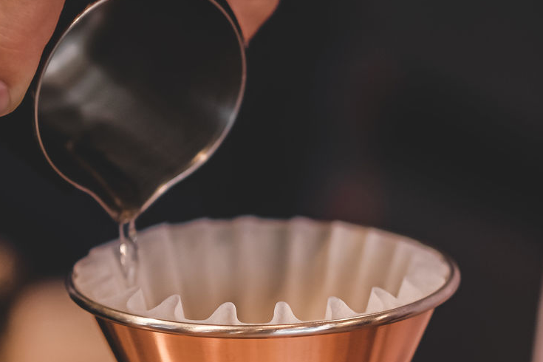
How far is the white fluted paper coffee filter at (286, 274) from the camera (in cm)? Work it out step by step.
Edge pixels: (72, 272), (454, 272)
Real size ≈ 11.5 cm
Size in the image = 454 - 72 = 382 px
Focal length ≈ 2150 px
Distance = focal length · real size / size in the image = 2150 · 11.5 / 382 = 64.7 cm
